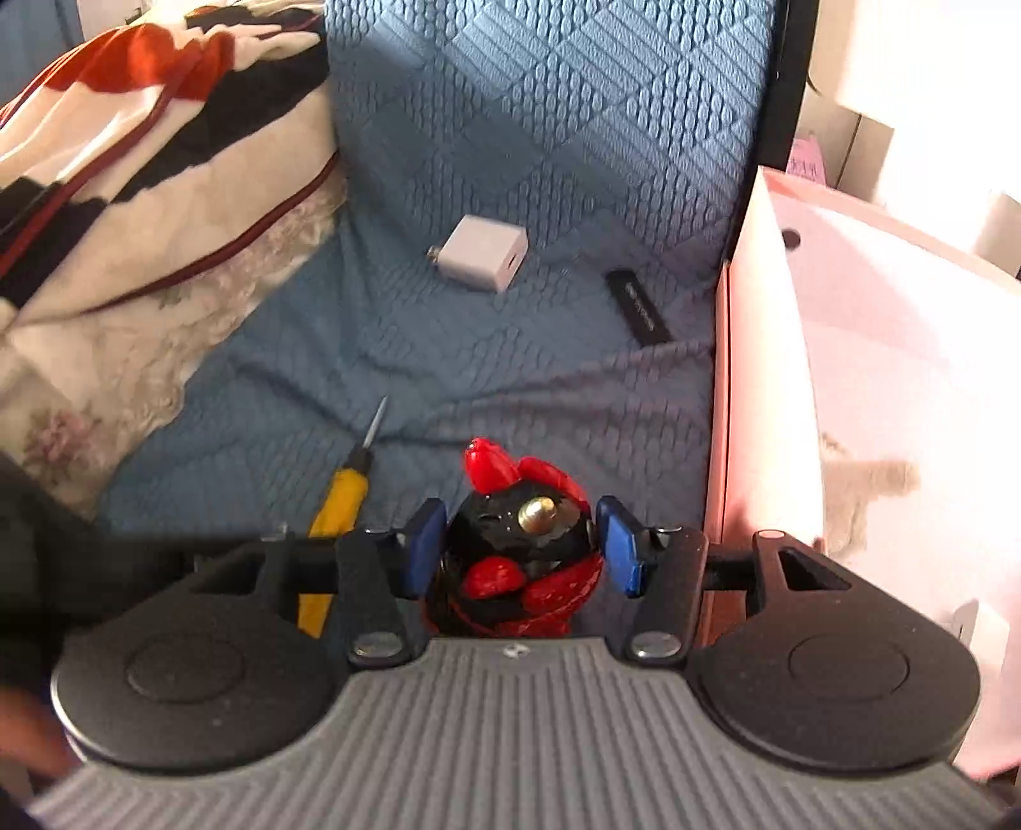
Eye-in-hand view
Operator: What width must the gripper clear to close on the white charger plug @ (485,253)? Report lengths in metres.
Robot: ~0.060 metres.
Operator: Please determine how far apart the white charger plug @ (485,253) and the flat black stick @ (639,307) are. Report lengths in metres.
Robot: ~0.120 metres.
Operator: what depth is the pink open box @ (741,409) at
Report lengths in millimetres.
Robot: ~222 millimetres.
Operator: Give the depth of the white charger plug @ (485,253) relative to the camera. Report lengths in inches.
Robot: ~13.0 inches.
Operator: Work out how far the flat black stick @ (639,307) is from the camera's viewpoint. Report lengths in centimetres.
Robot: ~33.8 centimetres.
